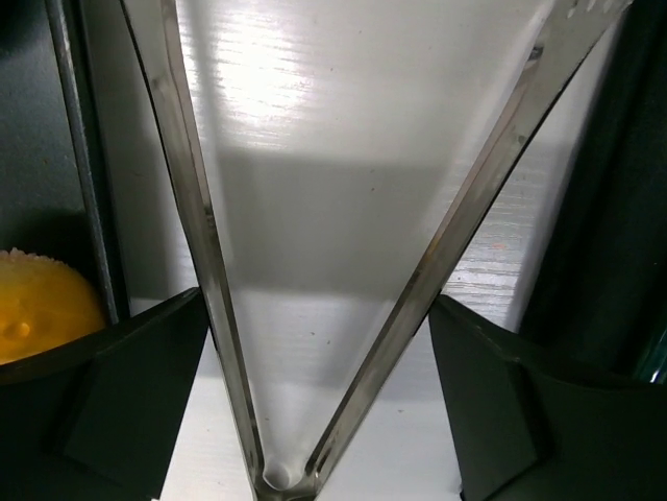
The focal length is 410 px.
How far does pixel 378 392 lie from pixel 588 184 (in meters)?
0.110

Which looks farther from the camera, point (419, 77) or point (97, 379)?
point (419, 77)

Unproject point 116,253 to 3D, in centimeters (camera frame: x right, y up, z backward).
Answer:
(-6.7, 0.0, -12.6)

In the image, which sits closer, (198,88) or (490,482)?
(490,482)

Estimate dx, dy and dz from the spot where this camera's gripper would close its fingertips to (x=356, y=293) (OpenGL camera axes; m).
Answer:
(0.015, 0.002, -0.002)

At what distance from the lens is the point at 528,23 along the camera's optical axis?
0.375 ft

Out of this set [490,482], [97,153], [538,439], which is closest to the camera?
[538,439]

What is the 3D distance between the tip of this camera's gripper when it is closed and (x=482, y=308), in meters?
0.062

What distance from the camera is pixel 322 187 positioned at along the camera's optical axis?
0.134 meters

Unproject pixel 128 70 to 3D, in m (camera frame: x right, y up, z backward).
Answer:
(-0.060, 0.054, -0.119)

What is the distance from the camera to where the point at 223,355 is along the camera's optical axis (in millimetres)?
163

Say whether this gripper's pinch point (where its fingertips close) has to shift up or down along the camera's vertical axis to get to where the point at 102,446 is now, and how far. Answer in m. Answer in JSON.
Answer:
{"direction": "down", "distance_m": 0.023}

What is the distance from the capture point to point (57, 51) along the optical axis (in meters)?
0.103

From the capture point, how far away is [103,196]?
4.61 inches

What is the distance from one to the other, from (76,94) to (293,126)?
5.9cm

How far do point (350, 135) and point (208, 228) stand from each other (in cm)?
5.7

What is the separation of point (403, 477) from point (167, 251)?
0.490 ft

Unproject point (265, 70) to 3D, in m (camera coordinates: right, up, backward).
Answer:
(-0.020, 0.054, -0.120)

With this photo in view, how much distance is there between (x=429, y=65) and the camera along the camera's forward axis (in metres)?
0.119

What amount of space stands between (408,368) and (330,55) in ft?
0.388

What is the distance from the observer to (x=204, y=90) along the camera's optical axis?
0.122 meters

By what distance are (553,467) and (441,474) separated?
143 millimetres

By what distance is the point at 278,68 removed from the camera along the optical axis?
12.0 centimetres

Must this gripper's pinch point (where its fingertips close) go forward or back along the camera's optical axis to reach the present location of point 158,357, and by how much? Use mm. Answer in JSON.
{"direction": "back", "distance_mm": 39}

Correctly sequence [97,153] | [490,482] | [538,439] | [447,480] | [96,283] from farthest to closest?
[447,480] > [96,283] > [97,153] > [490,482] > [538,439]

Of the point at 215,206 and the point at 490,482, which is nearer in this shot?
the point at 490,482

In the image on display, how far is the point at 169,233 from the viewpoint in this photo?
14.1 centimetres
